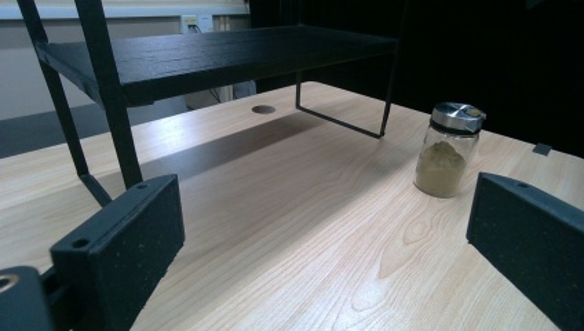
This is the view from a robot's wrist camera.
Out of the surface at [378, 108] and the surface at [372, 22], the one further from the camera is the surface at [372, 22].
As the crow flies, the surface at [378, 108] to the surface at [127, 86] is 745 mm.
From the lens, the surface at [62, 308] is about 55 mm away.
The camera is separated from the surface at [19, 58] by 1199 mm.
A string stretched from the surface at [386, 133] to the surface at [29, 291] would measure 736 mm.
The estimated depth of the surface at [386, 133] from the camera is 725 mm.
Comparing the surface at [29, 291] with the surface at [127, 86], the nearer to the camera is the surface at [29, 291].
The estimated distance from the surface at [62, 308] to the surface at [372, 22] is 1303 mm.
